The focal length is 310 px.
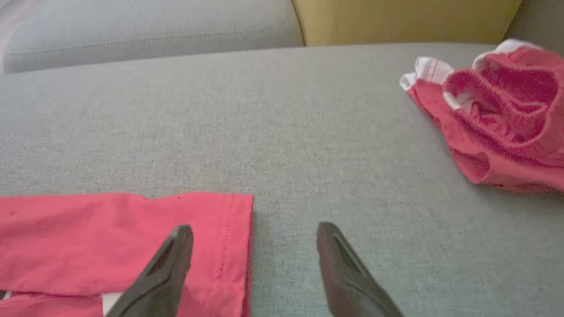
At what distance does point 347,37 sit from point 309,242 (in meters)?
0.423

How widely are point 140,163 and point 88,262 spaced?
0.305 feet

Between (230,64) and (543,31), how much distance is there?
445 millimetres

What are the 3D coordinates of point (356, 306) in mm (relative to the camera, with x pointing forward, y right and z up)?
(74, 19, -37)

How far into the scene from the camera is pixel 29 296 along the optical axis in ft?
0.482

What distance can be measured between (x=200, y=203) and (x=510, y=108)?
0.739ft

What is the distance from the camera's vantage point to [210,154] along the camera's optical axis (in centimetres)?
24.2

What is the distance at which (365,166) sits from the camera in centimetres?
23.8

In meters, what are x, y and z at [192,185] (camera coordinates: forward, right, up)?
(0.218, -0.064, -0.019)

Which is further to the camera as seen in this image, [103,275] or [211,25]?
[211,25]

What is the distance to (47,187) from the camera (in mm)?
214

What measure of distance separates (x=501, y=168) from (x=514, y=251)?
5.2 cm

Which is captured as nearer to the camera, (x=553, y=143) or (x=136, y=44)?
(x=553, y=143)

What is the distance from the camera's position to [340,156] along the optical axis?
0.245 meters

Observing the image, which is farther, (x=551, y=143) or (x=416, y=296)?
(x=551, y=143)

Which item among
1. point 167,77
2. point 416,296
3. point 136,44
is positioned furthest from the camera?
point 136,44

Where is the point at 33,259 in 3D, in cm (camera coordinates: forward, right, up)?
(15.8, -14.4, -5.7)

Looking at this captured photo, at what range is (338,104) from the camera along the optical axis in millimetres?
297

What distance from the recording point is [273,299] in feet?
0.540

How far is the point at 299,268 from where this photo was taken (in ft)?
0.584

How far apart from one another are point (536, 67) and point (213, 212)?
24.8 cm

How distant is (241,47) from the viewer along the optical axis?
561 millimetres

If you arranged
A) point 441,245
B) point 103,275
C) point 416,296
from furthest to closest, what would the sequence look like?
point 441,245 > point 416,296 > point 103,275
